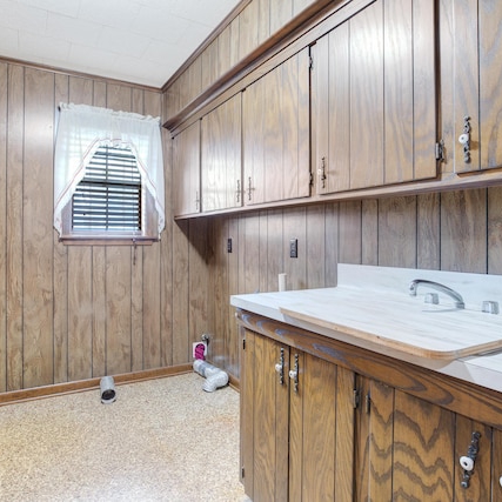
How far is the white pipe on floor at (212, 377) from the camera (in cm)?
321.1
